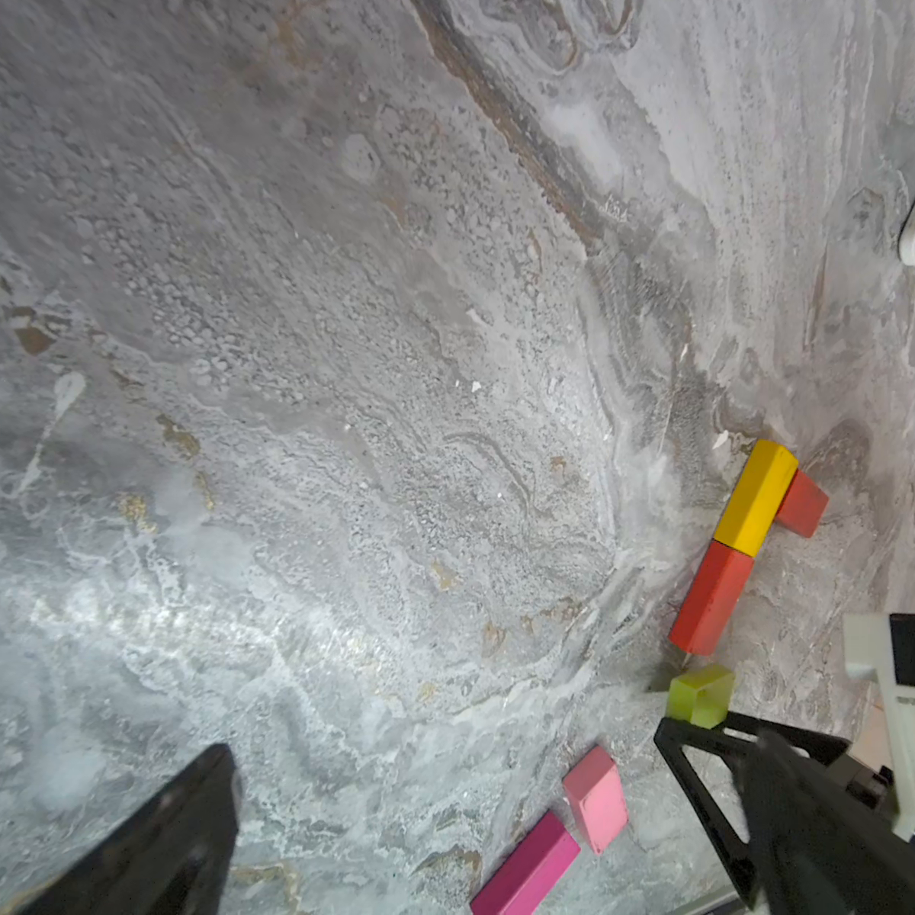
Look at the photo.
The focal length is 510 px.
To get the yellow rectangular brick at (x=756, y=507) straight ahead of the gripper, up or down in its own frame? down
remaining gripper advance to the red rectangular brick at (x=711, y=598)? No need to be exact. 6 in
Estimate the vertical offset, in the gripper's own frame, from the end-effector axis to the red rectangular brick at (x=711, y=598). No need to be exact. 4 in down
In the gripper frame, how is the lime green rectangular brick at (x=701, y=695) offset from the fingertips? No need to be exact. 5 in right, 6 in down, 6 in forward
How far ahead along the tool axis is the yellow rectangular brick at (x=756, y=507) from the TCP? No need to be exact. 7 in
